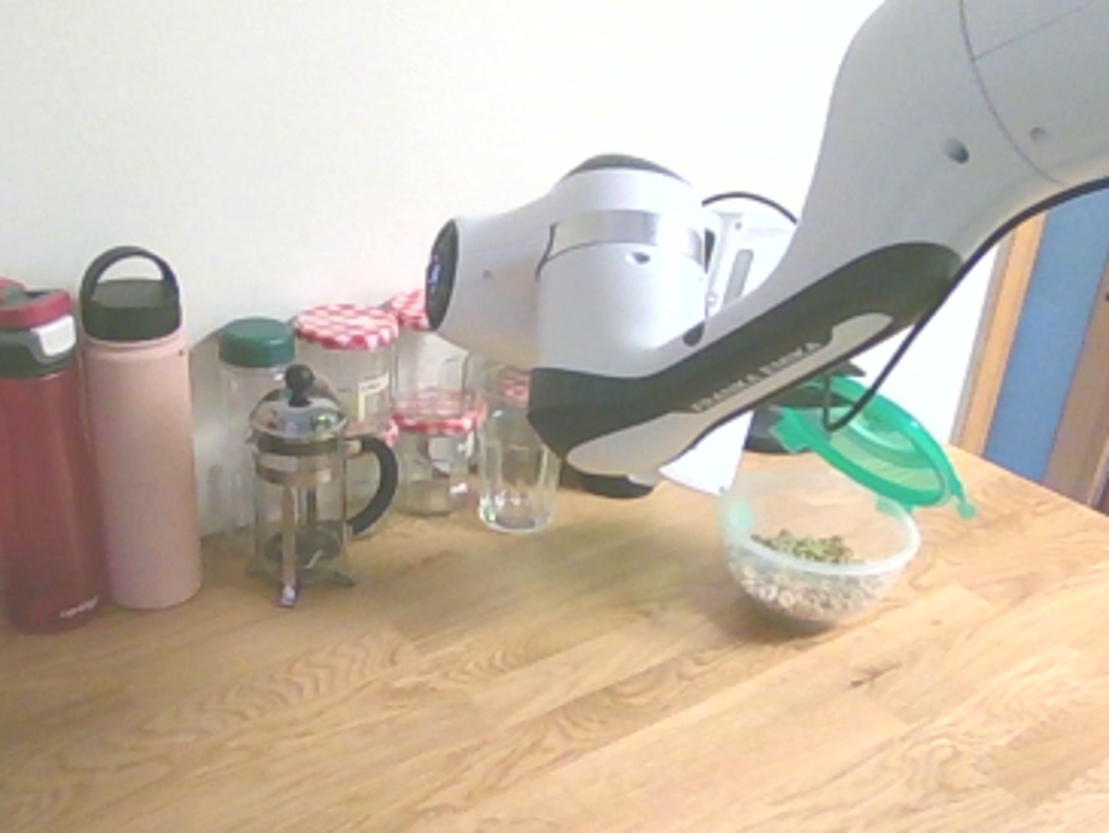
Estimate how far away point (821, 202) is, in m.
0.53
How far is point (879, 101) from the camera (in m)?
0.50
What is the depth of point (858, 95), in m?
0.51
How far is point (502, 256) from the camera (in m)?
0.70
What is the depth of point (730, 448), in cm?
85.0
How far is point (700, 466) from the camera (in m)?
0.84
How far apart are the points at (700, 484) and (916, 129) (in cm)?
39.3
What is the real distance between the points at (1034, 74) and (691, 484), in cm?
43.8
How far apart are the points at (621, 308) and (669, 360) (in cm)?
5.4
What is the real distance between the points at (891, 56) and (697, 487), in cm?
40.1
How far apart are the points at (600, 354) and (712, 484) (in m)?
0.24
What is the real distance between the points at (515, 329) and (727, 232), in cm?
16.9
